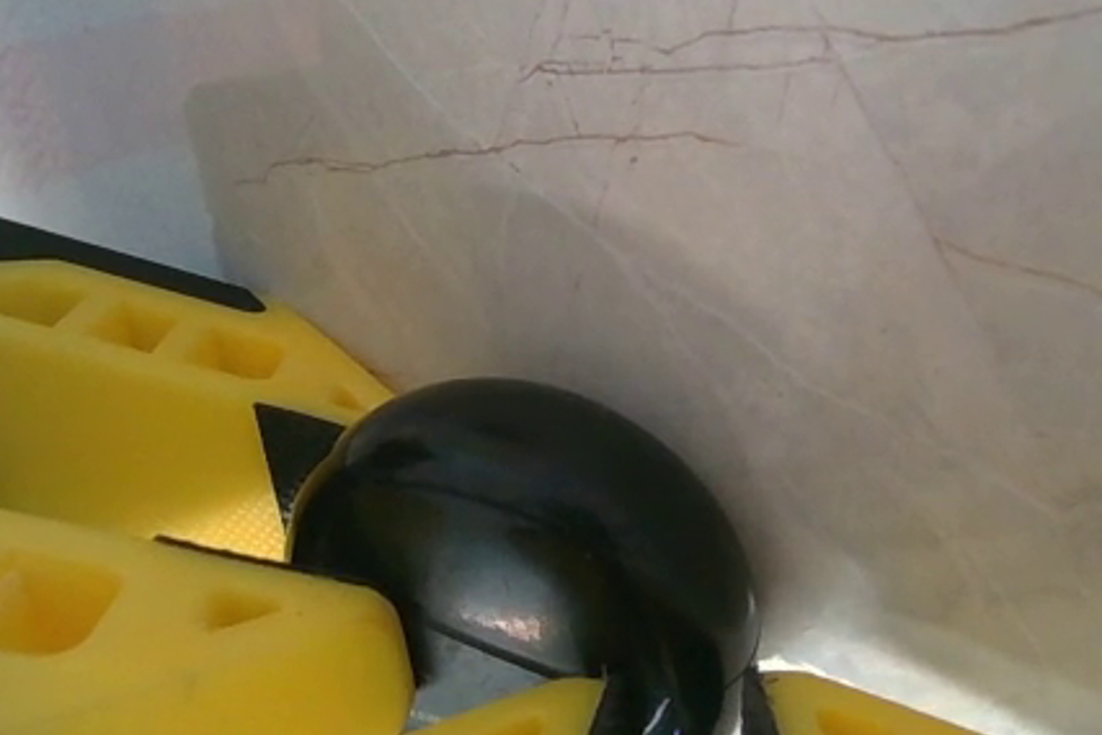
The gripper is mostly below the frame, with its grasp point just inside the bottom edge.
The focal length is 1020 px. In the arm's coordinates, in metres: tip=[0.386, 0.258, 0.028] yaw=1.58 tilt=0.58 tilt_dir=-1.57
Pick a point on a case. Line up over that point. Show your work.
Case: pixel (525, 545)
Going straight down, the gripper lands at: (677, 723)
Error right in the picture ≈ -0.015 m
Error up in the picture ≈ 0.016 m
Picture right, in the arm's axes = (cos(yaw), sin(yaw)) = (cos(1.58), sin(1.58)) = (-0.009, 1.000)
Picture up, in the arm's axes = (-sin(yaw), cos(yaw)) = (-1.000, -0.009)
Move = error right * picture right + error up * picture up = -0.015 * (-0.009, 1.000) + 0.016 * (-1.000, -0.009) = (-0.016, -0.015) m
New position = tip + move = (0.386, 0.258) + (-0.016, -0.015) = (0.370, 0.243) m
Length of the move = sqrt((-0.016)^2 + (-0.015)^2) = 0.022 m
Lined up to begin with (within 0.02 m)? 0.022 >= 0.02, so no
